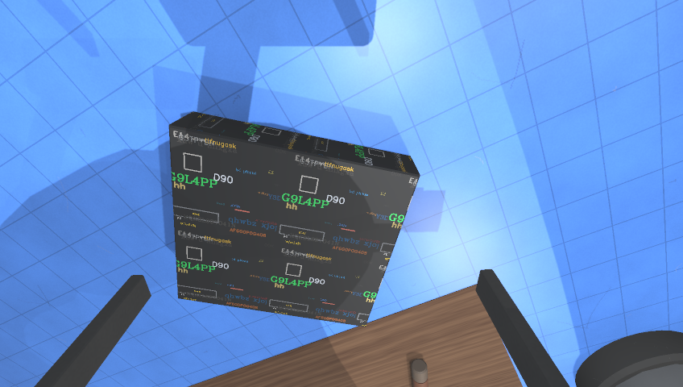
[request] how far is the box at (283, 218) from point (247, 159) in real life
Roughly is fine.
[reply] 33 mm
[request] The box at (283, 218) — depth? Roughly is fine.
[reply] 151 mm
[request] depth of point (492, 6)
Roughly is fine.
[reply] 131 mm
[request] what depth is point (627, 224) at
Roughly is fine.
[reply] 181 mm
